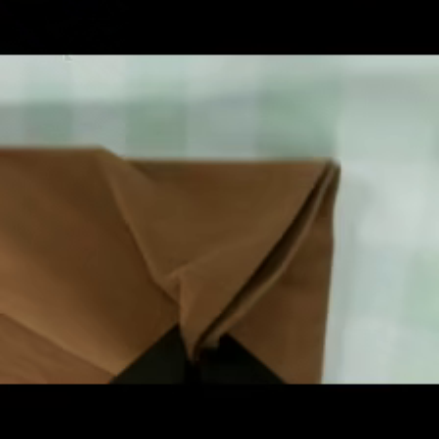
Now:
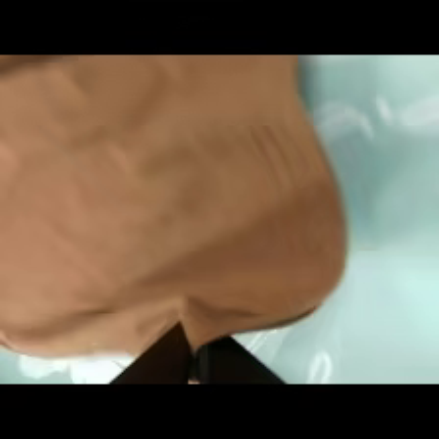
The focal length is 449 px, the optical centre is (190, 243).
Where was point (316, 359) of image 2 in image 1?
out of view
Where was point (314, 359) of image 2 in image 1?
out of view
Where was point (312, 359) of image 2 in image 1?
out of view
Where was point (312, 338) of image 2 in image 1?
out of view
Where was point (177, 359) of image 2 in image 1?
on the gripper
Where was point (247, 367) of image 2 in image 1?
on the gripper
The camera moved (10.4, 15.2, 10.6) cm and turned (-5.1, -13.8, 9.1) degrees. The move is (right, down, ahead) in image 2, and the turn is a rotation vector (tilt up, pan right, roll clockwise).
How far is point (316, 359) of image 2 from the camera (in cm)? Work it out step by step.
Match in image 1: out of view, so can't triangulate
Depth by eye: about 20.0 cm
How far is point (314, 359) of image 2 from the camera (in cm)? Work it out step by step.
Match in image 1: out of view, so can't triangulate
Depth by eye: about 20.1 cm
